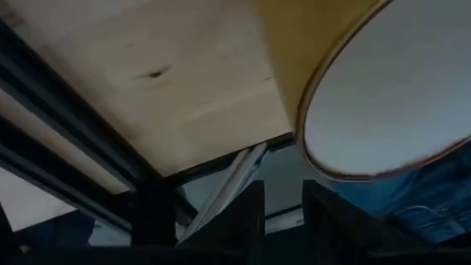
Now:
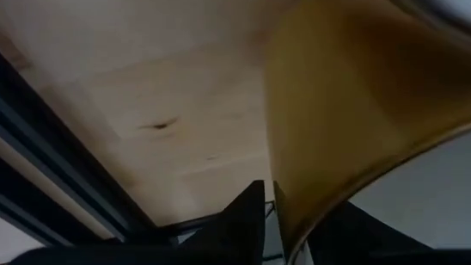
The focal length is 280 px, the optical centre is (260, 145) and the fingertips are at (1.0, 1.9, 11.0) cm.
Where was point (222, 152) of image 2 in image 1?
[215, 96]
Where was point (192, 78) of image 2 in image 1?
[179, 23]
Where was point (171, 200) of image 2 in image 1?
[173, 150]
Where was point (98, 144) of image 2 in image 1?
[97, 98]
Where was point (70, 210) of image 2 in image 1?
[79, 167]
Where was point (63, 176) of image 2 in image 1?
[69, 128]
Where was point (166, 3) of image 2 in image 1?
out of view
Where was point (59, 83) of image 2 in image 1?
[54, 41]
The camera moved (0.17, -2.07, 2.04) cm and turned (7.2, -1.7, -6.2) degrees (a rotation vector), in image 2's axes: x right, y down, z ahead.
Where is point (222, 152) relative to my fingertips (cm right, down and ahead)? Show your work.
In image 1: (215, 96)
Lens distortion: small
Corrected for the turn = (215, 96) rotated by (-7.2, 1.7, 6.2) degrees = (228, 128)
Shift in y = 128 - 152 = -24 px
Pixels from centre = 128 - 145 = -17 px
Depth = (focal length * move down - pixels from centre * move ahead) / shift = (280 * (-2.07) - (-17) * 2.04) / (-24) = (-579.6 - (-34.68)) / (-24) = -544.92 / (-24) = 22.7 cm
Right of the camera = (x - centre x) * depth / focal length = (222 - 260) * 22.7 / 280 = -3.1 cm
Down from the camera = (y - centre y) * depth / focal length = (152 - 145) * 22.7 / 280 = 0.6 cm
Offset = (right, down, depth) - fingertips = (-3.1, 0.6, 22.7) - (1.0, 1.9, 11.0) = (-4.1, -1.3, 11.7) cm
Between the fingers? no
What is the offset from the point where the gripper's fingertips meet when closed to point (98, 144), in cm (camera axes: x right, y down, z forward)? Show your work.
In image 1: (97, 98)
Lens distortion: small
Corrected for the turn = (97, 98) rotated by (-7.2, 1.7, 6.2) degrees = (114, 118)
Shift in y = 118 - 144 = -26 px
Pixels from centre = 118 - 145 = -27 px
Depth = (focal length * move down - pixels from centre * move ahead) / shift = (280 * (-2.07) - (-27) * 2.04) / (-26) = (-579.6 - (-55.08)) / (-26) = -524.52 / (-26) = 20.2 cm
Right of the camera = (x - centre x) * depth / focal length = (98 - 260) * 20.2 / 280 = -11.7 cm
Down from the camera = (y - centre y) * depth / focal length = (144 - 145) * 20.2 / 280 = -0.1 cm
Offset = (right, down, depth) - fingertips = (-11.7, -0.1, 20.2) - (1.0, 1.9, 11.0) = (-12.7, -2.0, 9.2) cm
Between the fingers? no
